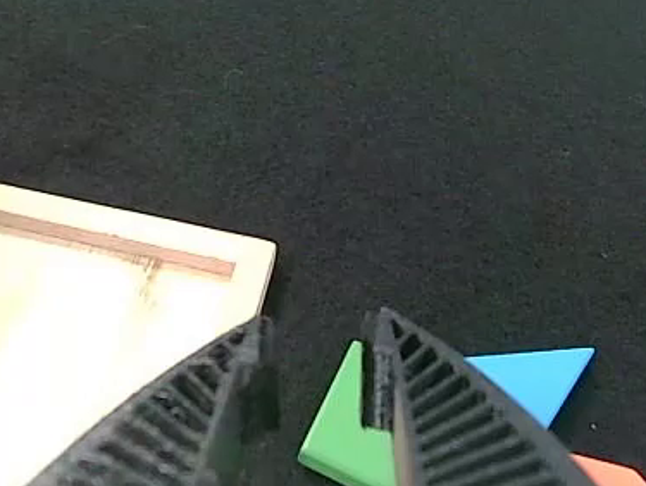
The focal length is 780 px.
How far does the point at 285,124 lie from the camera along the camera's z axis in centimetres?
27.8

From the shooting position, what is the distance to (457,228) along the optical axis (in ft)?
0.842

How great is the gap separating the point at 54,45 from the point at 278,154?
0.324 ft

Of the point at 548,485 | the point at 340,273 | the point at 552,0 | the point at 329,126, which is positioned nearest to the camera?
the point at 548,485

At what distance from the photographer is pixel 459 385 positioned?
115mm

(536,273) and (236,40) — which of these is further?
(236,40)

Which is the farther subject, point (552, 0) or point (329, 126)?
point (552, 0)

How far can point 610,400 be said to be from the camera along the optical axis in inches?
8.86

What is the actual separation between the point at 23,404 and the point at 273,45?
0.166 m

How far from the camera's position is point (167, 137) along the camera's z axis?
0.882 feet

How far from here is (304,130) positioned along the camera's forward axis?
10.94 inches

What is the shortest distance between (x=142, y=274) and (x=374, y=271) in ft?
0.231

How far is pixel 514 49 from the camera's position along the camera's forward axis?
0.318 meters

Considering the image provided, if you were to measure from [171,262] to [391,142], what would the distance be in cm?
9.3

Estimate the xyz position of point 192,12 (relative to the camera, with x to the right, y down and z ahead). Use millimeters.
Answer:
(-53, -93, 313)

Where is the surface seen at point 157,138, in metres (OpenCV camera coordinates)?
(-0.057, -0.036, 0.268)

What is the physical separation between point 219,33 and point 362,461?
7.15 inches

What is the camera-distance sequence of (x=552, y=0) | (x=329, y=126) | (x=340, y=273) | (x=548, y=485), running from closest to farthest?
(x=548, y=485), (x=340, y=273), (x=329, y=126), (x=552, y=0)

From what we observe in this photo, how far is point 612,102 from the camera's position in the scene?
0.303 m

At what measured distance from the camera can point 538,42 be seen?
0.322 metres

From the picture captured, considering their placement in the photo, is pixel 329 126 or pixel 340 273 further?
pixel 329 126

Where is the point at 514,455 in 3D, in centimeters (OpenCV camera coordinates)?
(2.4, 2.7, 10.0)

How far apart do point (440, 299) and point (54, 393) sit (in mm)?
113
